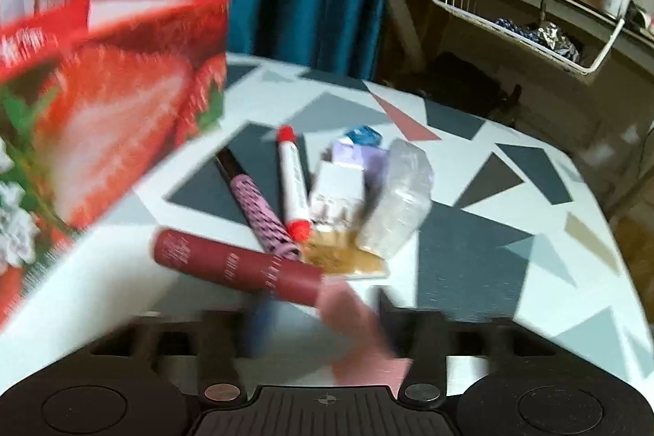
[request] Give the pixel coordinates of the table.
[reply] (x=499, y=259)
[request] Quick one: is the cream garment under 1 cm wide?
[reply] No cream garment visible.
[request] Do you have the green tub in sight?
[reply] Nope.
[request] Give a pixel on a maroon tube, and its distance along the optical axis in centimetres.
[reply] (x=239, y=261), 18 cm
